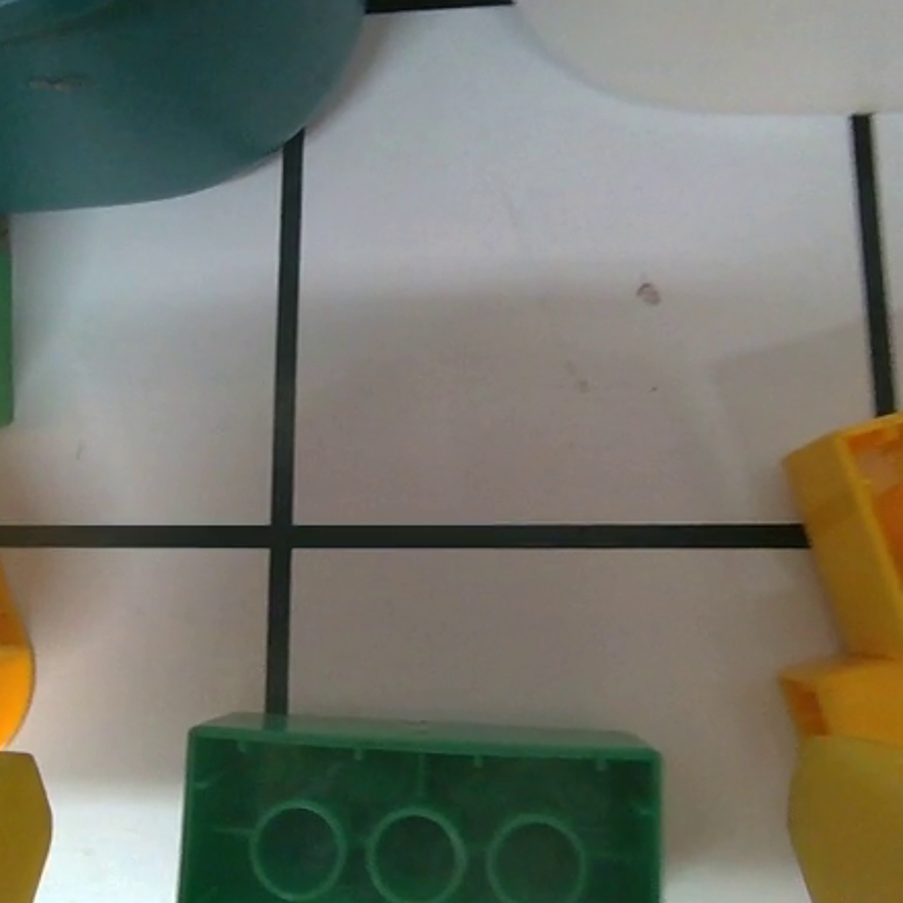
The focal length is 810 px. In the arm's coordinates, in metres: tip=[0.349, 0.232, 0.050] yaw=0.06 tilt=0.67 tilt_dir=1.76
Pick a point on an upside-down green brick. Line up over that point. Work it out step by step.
Upside-down green brick: pixel (417, 844)
Where the gripper would land: (426, 769)
Gap right in the image: about -0.002 m
Gap up in the image: about -0.010 m
Image right, in the arm's axes = (cos(yaw), sin(yaw)) = (cos(0.06), sin(0.06)) = (0.998, 0.060)
Image up, in the arm's axes = (-sin(yaw), cos(yaw)) = (-0.060, 0.998)
Move = gap right * image right + gap up * image up = -0.002 * (0.998, 0.060) + (-0.010) * (-0.060, 0.998) = (-0.001, -0.010) m
Goal = tip + move = (0.349, 0.232) + (-0.001, -0.010) = (0.348, 0.222) m
Length of the move = sqrt((-0.001)^2 + (-0.010)^2) = 0.010 m
Lined up already (within 0.02 m)? 0.010 < 0.02, so yes
